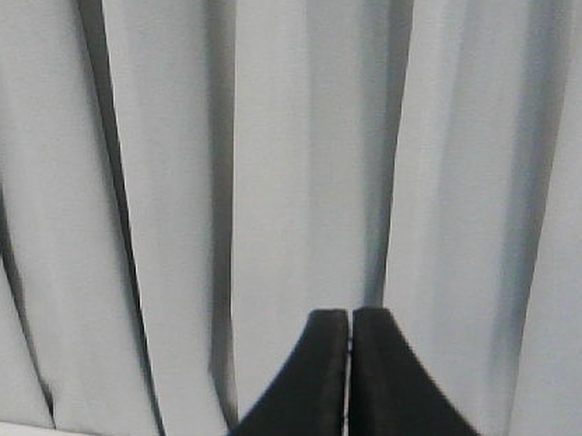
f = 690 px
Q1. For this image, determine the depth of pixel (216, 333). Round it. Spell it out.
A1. Sixty-three centimetres

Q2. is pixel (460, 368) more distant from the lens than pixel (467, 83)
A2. Yep

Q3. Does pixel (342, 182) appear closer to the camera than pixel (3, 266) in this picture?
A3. Yep

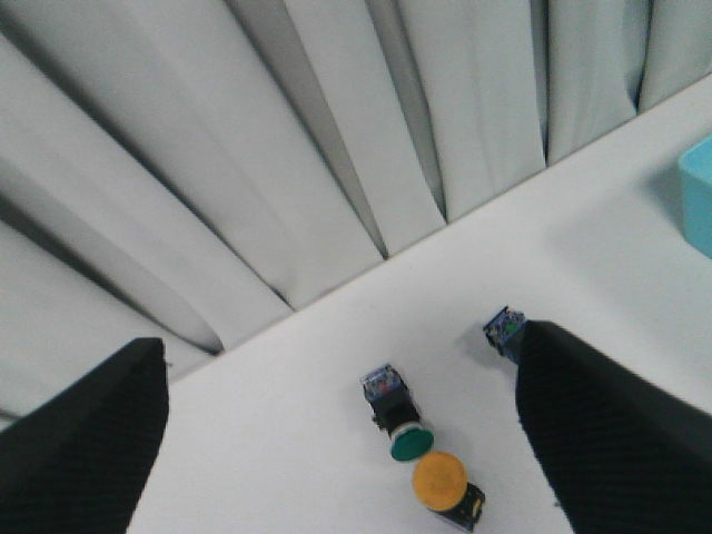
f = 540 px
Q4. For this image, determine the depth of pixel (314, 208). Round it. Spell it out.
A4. Forty-seven centimetres

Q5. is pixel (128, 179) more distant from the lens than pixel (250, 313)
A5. Nope

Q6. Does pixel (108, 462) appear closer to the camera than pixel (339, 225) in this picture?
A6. Yep

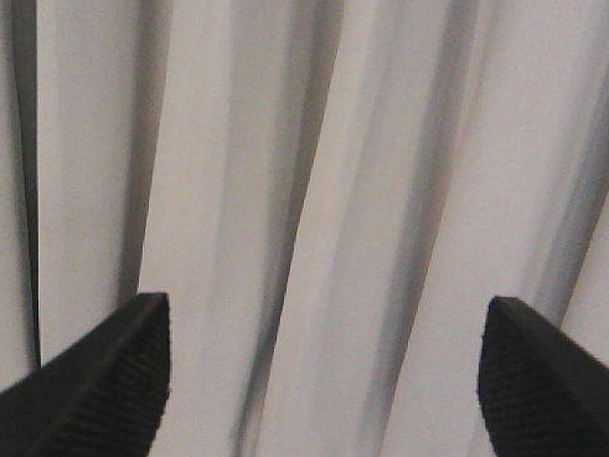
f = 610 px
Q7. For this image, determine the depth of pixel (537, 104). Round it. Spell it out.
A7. Forty-four centimetres

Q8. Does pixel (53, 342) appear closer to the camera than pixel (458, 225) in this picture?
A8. Nope

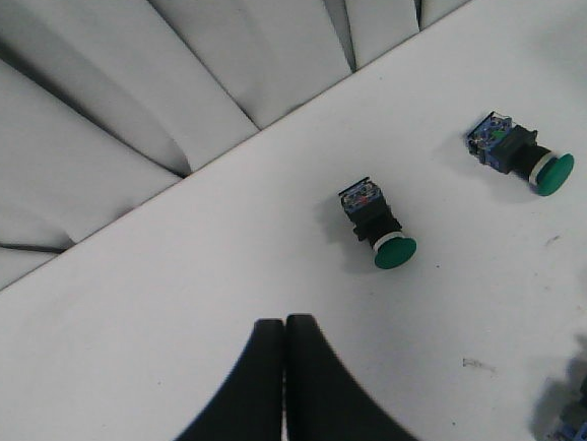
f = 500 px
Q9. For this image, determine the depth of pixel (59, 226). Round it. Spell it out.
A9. Fifty-two centimetres

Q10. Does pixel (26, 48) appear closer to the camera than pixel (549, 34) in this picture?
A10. Yep

